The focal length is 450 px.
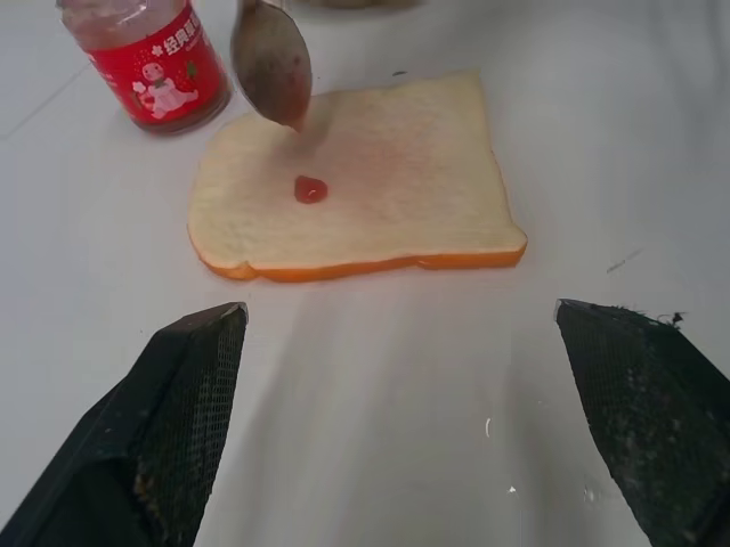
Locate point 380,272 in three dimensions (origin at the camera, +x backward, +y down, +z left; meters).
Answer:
(-0.174, -0.002, -0.006)

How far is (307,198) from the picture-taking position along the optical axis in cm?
18.7

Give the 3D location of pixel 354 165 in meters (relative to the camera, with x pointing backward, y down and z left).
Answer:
(-0.193, -0.048, 0.004)

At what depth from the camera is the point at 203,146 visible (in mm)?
238

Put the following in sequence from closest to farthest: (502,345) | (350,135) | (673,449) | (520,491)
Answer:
(673,449) → (520,491) → (502,345) → (350,135)

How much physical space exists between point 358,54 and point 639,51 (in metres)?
0.145

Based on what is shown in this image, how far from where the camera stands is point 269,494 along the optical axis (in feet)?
0.446

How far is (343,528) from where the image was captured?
0.127 metres

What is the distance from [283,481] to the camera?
137 mm

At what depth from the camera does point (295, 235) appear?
0.179 metres

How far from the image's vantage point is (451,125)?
19.6 centimetres

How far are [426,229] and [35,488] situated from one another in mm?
137

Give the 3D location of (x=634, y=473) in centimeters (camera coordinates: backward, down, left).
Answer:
(-7.4, 3.3, -4.5)

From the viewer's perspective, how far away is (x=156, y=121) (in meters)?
0.238

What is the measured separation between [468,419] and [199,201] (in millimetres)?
145

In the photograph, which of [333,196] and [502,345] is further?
[333,196]

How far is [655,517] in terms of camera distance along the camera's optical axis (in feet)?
0.228

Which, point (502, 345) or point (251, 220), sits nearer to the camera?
point (502, 345)

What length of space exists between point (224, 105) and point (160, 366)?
22.1cm

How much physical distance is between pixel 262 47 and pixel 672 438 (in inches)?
6.40

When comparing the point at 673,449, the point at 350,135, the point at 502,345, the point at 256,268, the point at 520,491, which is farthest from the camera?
the point at 350,135

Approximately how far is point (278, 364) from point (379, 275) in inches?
1.95

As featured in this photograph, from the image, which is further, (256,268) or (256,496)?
(256,268)
